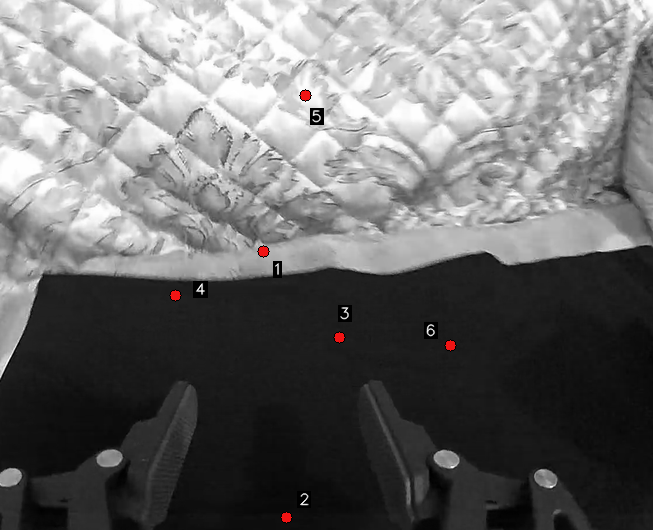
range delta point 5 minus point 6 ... 4 centimetres.
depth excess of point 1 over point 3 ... 6 centimetres.
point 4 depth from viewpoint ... 19 centimetres.
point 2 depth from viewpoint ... 12 centimetres.
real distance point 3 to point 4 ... 9 centimetres.
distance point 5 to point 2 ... 24 centimetres.
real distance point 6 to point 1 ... 13 centimetres.
